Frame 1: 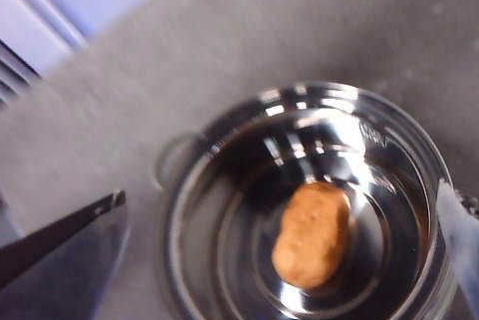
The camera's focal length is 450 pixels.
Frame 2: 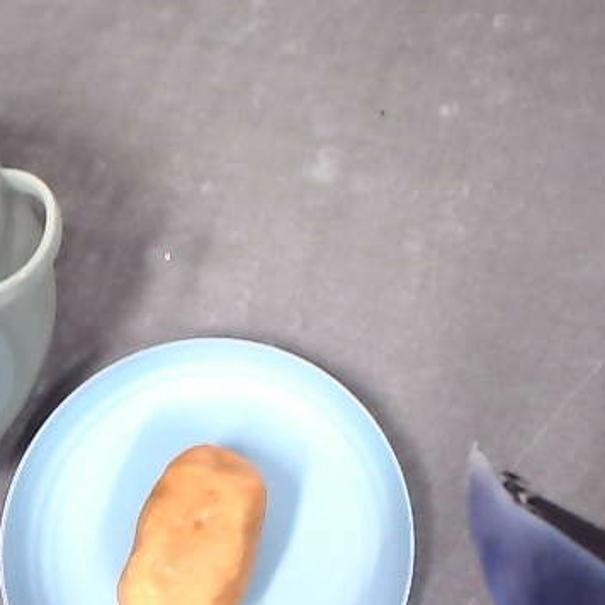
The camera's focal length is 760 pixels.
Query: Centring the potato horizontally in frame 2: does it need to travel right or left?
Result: right
